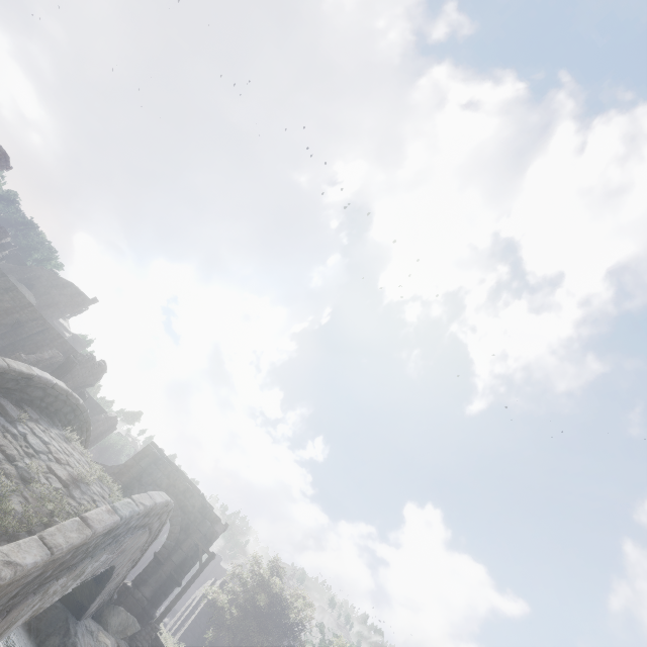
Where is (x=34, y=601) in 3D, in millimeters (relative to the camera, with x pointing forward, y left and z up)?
(4383, 3910, -3760)

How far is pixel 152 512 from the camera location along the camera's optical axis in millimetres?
7000

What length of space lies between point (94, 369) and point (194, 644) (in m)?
25.8

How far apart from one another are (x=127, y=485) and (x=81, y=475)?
55.3 feet

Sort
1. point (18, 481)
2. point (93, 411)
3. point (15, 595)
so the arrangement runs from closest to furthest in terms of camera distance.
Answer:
1. point (15, 595)
2. point (18, 481)
3. point (93, 411)

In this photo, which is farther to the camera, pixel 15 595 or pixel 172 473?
pixel 172 473

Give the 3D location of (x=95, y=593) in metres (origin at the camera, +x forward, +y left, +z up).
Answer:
(9.20, 6.49, -7.69)

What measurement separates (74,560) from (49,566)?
897 millimetres

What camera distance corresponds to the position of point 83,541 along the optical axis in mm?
4277

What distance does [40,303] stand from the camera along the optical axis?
208 ft

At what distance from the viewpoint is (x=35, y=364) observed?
22.8 meters

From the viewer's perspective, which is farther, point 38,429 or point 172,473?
point 172,473

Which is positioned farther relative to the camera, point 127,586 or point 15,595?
point 127,586

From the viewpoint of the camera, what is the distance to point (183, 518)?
20094 millimetres

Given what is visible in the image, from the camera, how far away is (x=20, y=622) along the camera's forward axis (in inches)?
179

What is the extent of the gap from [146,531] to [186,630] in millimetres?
31416

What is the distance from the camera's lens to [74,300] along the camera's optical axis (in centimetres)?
6744

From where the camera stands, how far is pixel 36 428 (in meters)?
6.71

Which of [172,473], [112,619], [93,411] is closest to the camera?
[112,619]

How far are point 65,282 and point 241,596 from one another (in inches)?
2707

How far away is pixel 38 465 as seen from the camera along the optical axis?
229 inches

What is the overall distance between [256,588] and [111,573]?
2023 cm

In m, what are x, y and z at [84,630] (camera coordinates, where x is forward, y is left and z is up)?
(9.86, 7.29, -9.35)
